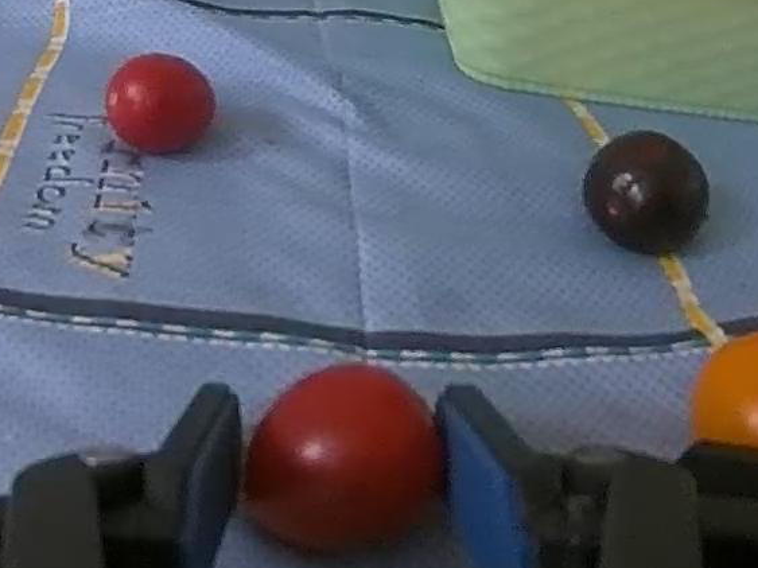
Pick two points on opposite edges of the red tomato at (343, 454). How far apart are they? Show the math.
Physical span ≈ 2.8 cm
Edge pixels: (343, 365), (343, 549)
Apparent span = 549 - 365 = 184 px
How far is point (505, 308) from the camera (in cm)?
20.7
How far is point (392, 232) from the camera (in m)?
0.23
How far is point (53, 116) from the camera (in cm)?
25.4
